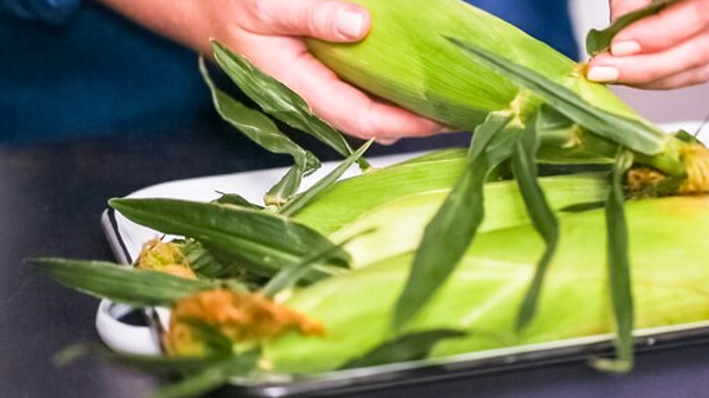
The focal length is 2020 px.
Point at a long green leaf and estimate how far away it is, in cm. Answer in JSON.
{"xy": [234, 233], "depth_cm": 82.0}
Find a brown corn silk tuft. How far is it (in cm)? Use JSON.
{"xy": [234, 319], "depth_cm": 73.8}
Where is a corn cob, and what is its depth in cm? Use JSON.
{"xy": [574, 292], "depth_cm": 78.5}
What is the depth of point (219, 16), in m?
1.071
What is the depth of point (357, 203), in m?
0.878
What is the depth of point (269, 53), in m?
1.042
